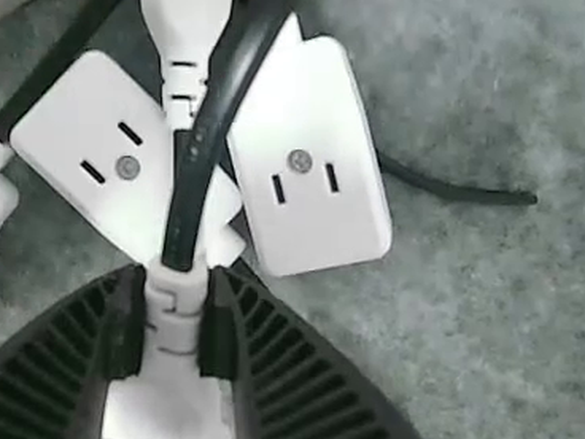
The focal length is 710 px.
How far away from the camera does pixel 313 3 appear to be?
17.4 centimetres

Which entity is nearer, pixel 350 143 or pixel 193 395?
pixel 193 395

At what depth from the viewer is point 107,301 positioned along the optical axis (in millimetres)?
118

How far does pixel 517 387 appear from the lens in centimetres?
19.7

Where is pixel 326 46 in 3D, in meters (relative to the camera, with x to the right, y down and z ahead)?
(0.008, -0.038, 0.156)

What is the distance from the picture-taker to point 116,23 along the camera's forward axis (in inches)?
6.69

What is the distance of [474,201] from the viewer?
7.33 inches

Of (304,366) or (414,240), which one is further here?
(414,240)

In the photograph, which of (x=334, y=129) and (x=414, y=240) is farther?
(x=414, y=240)

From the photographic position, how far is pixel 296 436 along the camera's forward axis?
0.093 m

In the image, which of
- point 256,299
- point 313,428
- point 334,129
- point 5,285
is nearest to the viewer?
point 313,428

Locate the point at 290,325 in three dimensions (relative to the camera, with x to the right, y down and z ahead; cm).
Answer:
(0.0, 1.7, 11.4)

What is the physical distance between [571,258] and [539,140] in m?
0.031

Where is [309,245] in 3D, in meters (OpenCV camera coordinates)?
(0.004, 0.006, 0.164)

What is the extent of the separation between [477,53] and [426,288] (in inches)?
2.38

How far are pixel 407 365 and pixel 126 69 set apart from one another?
10.5cm

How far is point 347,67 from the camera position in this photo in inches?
6.20

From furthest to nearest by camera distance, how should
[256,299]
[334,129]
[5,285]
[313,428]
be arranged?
1. [5,285]
2. [334,129]
3. [256,299]
4. [313,428]

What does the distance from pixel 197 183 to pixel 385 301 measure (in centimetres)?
8.5

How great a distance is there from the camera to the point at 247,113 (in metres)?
0.159

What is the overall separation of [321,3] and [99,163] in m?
0.067

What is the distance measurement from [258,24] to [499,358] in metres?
0.121

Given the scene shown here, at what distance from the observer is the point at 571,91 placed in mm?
184
